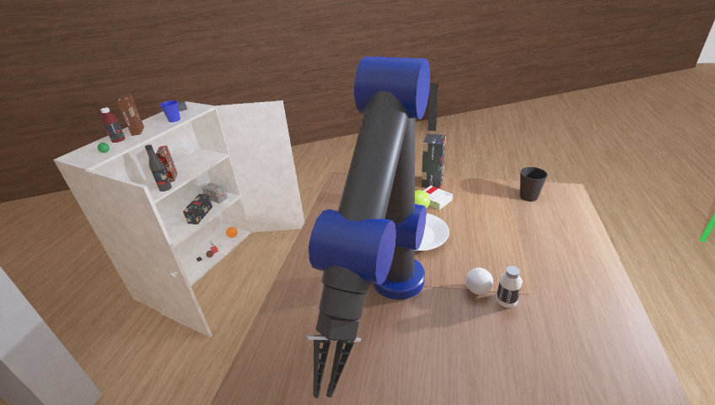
### Let me know the depth of the ball at 479,281. I need it in cm. No need to be exact. Don't use digits.
ninety-five centimetres

### Could you estimate how far the cup at 529,185 is from the camera? I need it in cm. No need to be exact. Don't use digits.
one hundred twenty-seven centimetres

### closest to cam between the box at 438,197 and the bottle at 509,287?
the bottle

### The spot at 198,364 is how far from the camera? I need it in cm. No need to be exact. Don't use digits.
one hundred seventy-four centimetres

